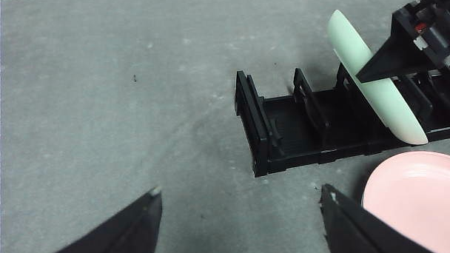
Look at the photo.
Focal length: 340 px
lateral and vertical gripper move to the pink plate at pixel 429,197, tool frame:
Right 0.232 metres, then down 0.171 metres
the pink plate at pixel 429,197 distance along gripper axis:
0.254 metres
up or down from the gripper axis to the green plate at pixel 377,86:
Down
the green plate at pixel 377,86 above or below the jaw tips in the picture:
Above
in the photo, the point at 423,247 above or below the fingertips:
Below
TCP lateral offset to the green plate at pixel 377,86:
Right 0.138 metres
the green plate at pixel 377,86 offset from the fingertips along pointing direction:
0.230 metres
